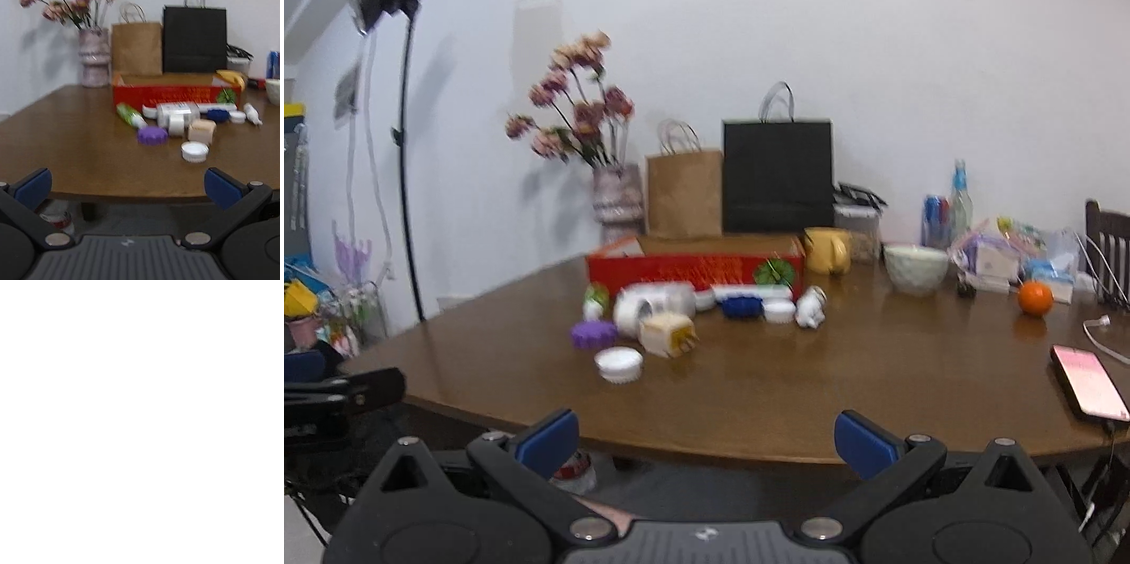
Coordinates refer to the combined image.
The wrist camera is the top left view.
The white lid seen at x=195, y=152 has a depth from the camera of 34 centimeters.
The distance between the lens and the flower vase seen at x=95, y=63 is 92 centimeters.
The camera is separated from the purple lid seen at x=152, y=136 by 41 centimeters.
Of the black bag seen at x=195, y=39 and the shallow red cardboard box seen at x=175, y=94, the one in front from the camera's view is the shallow red cardboard box.
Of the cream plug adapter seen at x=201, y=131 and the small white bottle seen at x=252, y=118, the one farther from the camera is the small white bottle.
